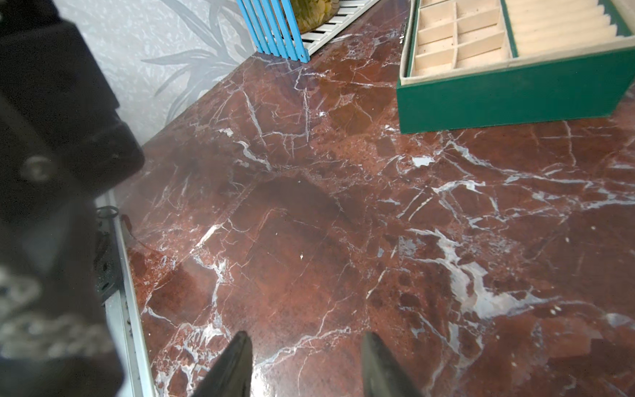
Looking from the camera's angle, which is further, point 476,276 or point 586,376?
point 476,276

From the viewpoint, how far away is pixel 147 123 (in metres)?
0.606

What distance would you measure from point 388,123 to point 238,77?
42.0cm

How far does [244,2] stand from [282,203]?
18.67 inches

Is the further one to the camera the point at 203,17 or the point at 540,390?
the point at 203,17

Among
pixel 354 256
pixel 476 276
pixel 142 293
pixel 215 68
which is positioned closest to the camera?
pixel 476 276

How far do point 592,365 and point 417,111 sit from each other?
0.221m

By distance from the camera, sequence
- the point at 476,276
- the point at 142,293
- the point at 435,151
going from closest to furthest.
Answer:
the point at 476,276 → the point at 435,151 → the point at 142,293

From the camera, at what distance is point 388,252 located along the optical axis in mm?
224

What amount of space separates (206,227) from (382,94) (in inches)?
11.73

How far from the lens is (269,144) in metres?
0.381

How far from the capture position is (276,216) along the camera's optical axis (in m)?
0.292

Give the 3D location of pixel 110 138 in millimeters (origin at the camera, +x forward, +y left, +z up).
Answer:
(85, 75, 20)

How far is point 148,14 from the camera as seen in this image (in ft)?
1.728

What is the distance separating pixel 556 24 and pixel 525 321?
24.3 cm

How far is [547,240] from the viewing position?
0.190 metres

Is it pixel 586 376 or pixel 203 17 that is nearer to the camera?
pixel 586 376

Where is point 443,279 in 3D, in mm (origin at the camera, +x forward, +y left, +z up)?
(197, -98, -60)

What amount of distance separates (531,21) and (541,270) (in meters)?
0.219

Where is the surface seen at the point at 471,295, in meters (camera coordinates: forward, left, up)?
(0.186, -0.113, -0.067)

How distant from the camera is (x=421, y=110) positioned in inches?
10.60

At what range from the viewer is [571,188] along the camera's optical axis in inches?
8.08

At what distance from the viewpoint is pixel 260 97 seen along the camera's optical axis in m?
0.480
